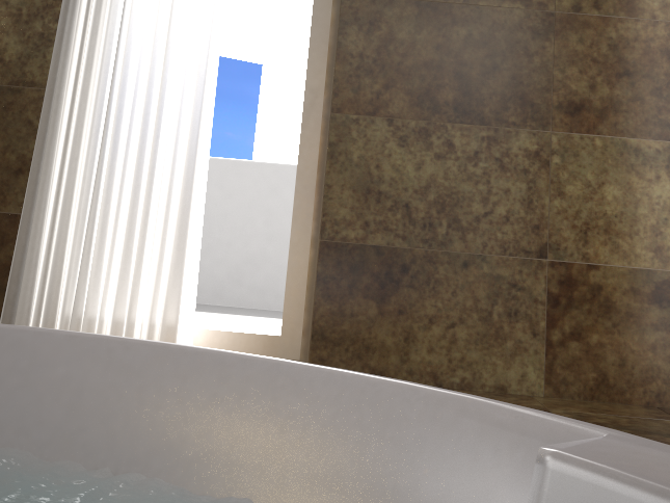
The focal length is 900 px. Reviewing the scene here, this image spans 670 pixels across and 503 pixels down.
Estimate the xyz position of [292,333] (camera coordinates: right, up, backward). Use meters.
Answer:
(-0.12, -0.22, -2.68)

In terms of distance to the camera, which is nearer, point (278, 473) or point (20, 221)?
point (278, 473)

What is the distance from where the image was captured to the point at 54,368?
3.93 ft

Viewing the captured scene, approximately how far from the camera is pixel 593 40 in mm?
2564

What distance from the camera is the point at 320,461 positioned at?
1.03 metres

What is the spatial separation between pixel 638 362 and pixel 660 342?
3.2 inches

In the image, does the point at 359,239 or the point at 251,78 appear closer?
the point at 359,239

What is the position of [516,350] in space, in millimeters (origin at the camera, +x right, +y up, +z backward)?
(493, -258, -2574)

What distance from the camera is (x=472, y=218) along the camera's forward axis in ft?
8.44

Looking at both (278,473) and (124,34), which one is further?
(124,34)

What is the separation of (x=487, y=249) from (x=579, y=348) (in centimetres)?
35

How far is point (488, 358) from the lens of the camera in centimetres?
258

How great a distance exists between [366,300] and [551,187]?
1.99 ft

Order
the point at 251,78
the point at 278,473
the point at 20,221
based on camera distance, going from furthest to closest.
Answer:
the point at 251,78 > the point at 20,221 > the point at 278,473

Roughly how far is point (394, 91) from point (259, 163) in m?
2.65

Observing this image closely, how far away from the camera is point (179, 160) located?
2.56 m

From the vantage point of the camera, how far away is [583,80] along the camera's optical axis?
8.42 ft

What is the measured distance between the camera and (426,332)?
8.46ft

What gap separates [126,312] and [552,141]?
1269 mm

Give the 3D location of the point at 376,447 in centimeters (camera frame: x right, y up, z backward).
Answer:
(4, -19, -100)

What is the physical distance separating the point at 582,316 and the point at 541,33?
0.80 metres

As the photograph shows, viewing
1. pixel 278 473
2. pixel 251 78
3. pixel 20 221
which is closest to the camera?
pixel 278 473

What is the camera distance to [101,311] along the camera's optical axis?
2546 mm
